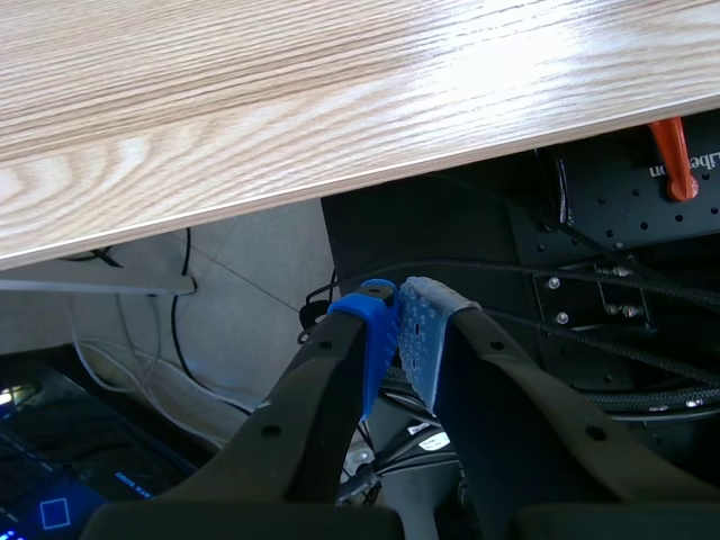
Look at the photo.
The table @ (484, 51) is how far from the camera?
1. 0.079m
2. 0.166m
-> 2.
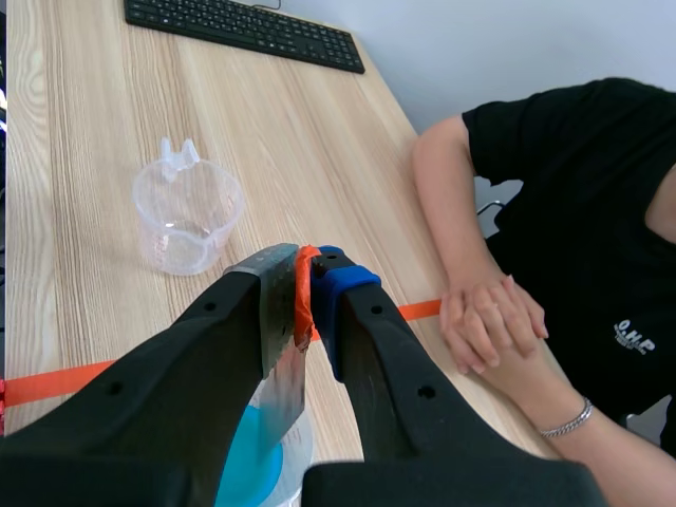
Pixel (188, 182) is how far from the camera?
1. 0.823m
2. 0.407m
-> 2.
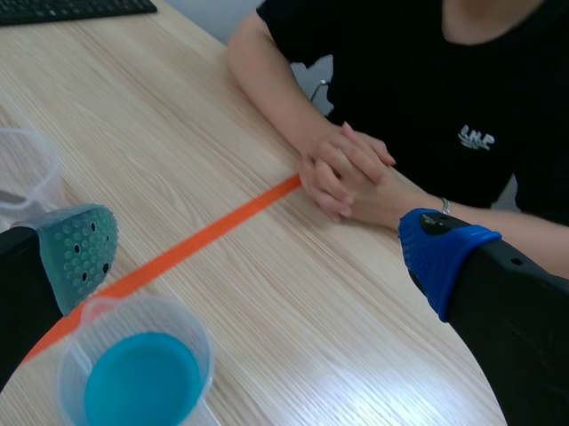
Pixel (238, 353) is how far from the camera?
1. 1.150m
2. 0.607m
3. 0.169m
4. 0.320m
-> 4.
